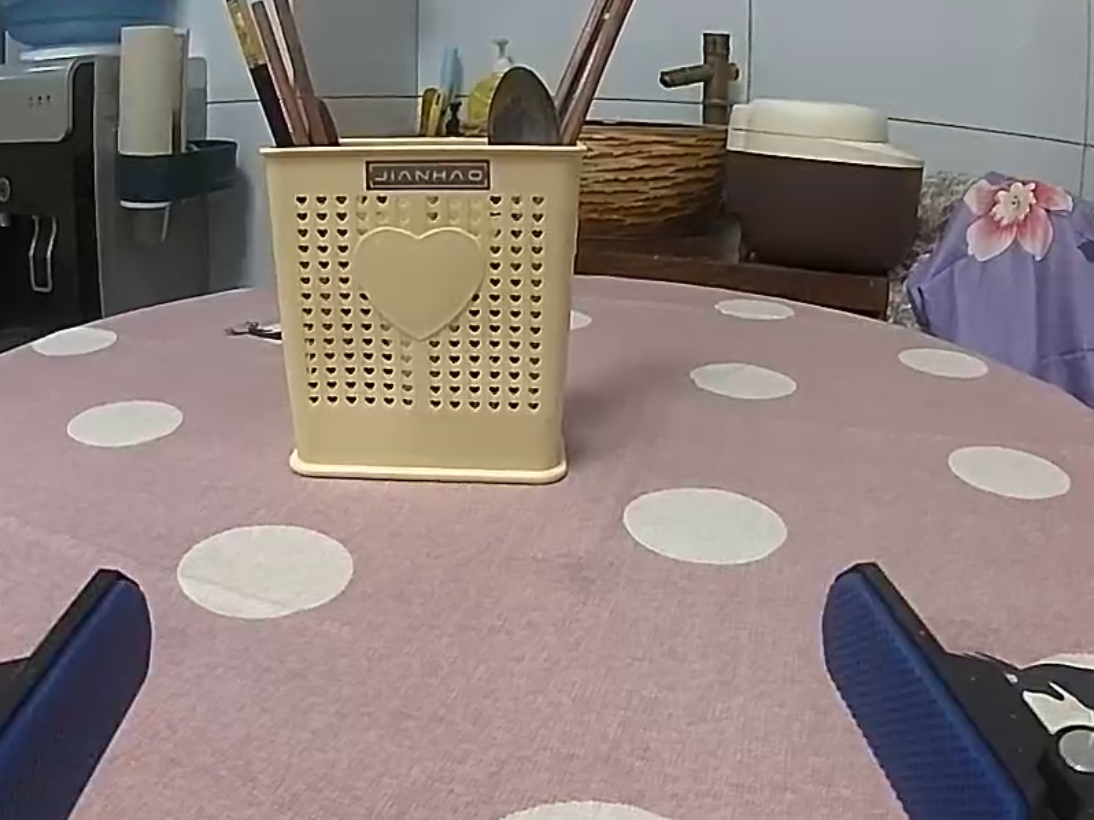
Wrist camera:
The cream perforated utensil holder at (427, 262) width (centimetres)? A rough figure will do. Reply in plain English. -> Measured across, the cream perforated utensil holder at (427, 262) comes to 13 centimetres.
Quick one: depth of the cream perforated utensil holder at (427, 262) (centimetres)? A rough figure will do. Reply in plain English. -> The distance between the lens and the cream perforated utensil holder at (427, 262) is 37 centimetres.
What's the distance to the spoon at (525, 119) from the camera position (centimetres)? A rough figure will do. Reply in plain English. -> The z-distance from the camera to the spoon at (525, 119) is 40 centimetres.
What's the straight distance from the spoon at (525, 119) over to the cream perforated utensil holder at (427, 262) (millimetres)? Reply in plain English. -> The actual distance between the spoon at (525, 119) and the cream perforated utensil holder at (427, 262) is close to 90 millimetres.
